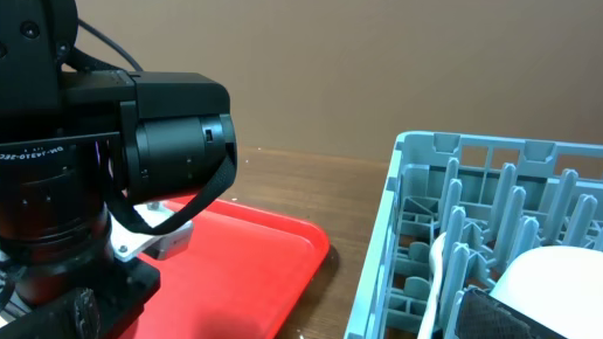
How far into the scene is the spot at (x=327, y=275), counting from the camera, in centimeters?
Roughly 38.5 cm from the viewpoint.
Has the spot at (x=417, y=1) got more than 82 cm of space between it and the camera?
No
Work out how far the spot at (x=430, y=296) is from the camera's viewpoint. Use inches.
It's roughly 11.8 in from the lens.
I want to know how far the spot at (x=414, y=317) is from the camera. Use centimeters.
The spot at (x=414, y=317) sits about 31.4 cm away.
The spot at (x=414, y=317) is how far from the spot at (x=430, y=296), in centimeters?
roughly 2.8 cm
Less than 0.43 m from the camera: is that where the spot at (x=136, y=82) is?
Yes
